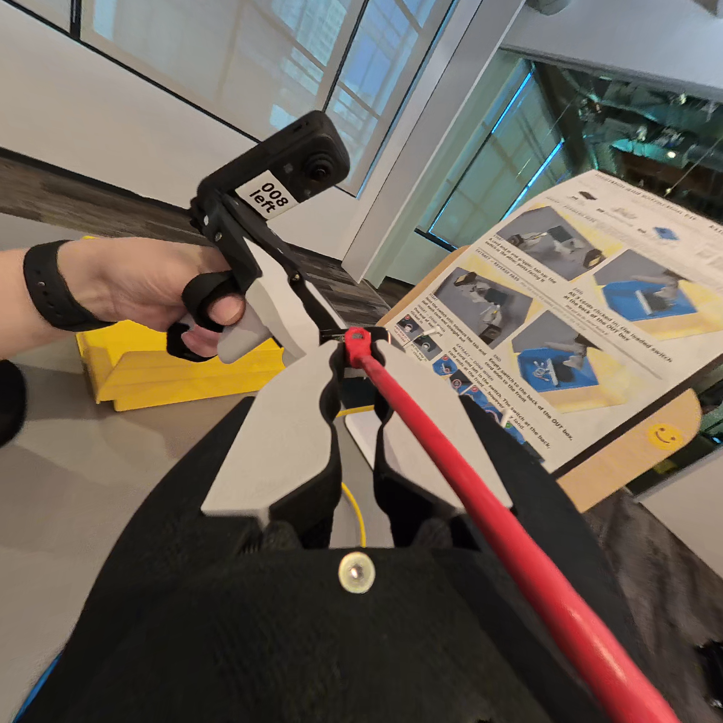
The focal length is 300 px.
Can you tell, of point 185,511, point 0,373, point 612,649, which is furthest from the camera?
point 0,373

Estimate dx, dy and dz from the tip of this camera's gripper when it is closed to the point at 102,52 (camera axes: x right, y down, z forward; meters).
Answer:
(-1.525, -1.812, 1.641)

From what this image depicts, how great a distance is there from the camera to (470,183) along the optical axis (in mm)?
4134

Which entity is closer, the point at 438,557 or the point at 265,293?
the point at 438,557

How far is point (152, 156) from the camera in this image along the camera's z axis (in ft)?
7.135

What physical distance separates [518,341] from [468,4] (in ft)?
12.337

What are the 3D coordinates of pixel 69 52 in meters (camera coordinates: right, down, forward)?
(-1.632, -1.725, 1.693)

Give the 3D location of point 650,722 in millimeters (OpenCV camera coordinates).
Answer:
(35, 44, 37)

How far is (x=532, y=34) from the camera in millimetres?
2438

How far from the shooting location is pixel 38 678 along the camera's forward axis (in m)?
0.192

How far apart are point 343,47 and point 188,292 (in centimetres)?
329.3

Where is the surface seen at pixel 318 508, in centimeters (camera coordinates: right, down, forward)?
(-1.0, 3.5, 7.2)

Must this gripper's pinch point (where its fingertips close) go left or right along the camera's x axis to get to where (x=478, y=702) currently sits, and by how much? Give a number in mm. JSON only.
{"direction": "right", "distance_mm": 16}

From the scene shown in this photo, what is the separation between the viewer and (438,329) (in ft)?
1.411

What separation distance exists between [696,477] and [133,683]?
4217 millimetres

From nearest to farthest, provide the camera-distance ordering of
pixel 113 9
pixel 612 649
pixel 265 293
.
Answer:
pixel 612 649 → pixel 265 293 → pixel 113 9

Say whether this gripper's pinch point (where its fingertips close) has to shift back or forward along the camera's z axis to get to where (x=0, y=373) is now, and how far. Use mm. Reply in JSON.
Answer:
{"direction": "forward", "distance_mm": 145}

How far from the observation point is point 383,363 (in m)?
0.113

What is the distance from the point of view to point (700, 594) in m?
2.250

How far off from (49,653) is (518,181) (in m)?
5.920

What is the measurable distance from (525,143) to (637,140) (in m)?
1.366

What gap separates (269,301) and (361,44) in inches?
133.82

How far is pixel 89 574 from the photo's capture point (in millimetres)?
236

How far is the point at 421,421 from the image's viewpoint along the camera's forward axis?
3.33 inches

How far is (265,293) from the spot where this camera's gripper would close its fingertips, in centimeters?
5.7

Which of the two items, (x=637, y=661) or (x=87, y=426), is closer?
(x=637, y=661)

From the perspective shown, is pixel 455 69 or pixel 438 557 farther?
pixel 455 69
